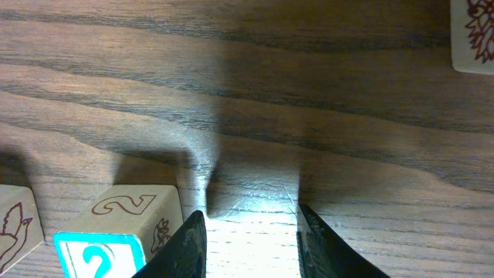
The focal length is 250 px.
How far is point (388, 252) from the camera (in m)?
0.097
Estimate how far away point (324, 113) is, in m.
0.084
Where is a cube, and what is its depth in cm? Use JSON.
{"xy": [472, 11], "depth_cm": 6.4}
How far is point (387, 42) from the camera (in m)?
0.076
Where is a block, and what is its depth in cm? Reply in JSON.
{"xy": [21, 232], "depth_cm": 10.6}
